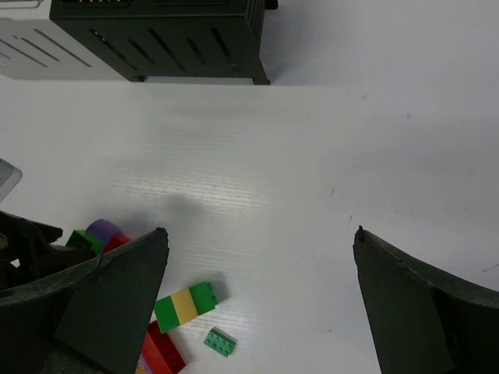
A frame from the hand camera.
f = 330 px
Are the robot's fingers to the right of the purple lego at pixel x=102, y=227? Reply YES or NO.
YES.
Judging by the camera view, is the green brick at pixel x=163, y=309 within 0.097 m of the gripper's fingertips, straight-line? Reply YES or NO.
NO.
Suppose the gripper extends 0.06 m forward. Do the fingertips end up beyond the point level with the purple lego at pixel x=102, y=227? Reply YES or NO.
NO.
Which way does the green brick at pixel x=163, y=309 have to go in the picture to reach the purple lego at pixel x=102, y=227? Up or down?
up
